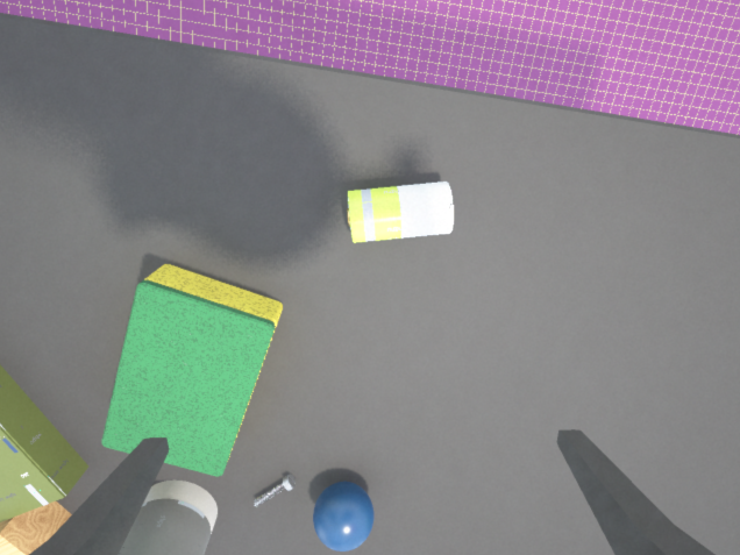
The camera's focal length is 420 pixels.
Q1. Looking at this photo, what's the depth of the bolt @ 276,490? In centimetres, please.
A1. Around 28.4 centimetres.

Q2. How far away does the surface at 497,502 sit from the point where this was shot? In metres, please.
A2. Around 0.304 metres.

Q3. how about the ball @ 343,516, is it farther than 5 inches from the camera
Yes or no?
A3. Yes.

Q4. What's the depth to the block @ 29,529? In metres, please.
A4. Around 0.267 metres.

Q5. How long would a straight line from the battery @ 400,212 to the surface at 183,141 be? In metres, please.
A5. Around 0.115 metres.

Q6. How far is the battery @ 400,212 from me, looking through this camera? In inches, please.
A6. Around 7.9 inches.

